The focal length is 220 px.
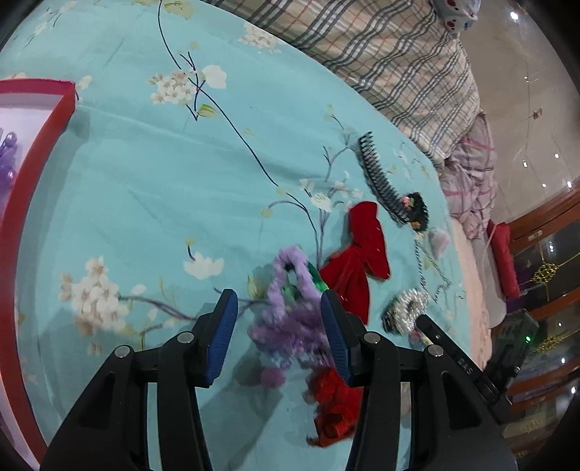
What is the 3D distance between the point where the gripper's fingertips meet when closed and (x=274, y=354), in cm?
5.2

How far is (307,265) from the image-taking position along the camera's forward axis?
0.484ft

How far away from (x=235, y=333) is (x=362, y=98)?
0.41m

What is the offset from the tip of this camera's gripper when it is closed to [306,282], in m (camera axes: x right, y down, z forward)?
(0.018, -0.006, 0.009)

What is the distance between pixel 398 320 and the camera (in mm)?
205

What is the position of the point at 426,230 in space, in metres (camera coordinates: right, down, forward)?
(0.264, -0.013, 0.339)

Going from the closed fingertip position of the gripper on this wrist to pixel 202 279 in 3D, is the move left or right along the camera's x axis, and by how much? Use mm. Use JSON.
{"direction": "left", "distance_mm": 50}

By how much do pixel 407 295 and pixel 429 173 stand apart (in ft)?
1.31

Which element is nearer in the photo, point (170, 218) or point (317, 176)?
point (170, 218)

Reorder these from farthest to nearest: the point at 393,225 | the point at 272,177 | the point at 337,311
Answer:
the point at 393,225 → the point at 272,177 → the point at 337,311

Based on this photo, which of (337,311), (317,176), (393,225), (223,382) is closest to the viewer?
(337,311)

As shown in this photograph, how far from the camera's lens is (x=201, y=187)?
15.6 cm

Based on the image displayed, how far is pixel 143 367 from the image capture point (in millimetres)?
62

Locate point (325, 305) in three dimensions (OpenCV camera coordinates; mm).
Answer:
(24, 35, 109)

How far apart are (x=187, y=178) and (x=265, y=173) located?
6.9 centimetres

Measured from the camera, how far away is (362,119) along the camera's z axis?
0.30 meters

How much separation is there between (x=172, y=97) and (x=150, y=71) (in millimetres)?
39

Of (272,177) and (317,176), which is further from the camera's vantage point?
(317,176)

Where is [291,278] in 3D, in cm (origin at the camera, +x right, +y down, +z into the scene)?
(0.8, 2.7, 14.8)

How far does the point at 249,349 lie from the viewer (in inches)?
5.50

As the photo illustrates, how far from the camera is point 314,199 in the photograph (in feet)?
0.69

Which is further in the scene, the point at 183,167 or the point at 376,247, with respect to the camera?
the point at 376,247

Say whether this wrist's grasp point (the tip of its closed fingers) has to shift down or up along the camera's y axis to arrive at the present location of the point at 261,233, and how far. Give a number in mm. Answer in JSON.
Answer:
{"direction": "up", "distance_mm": 38}

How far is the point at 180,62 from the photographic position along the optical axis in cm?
14.8

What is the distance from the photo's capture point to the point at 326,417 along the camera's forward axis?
130 mm

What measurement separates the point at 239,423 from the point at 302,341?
0.08m

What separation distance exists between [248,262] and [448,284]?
1.376ft
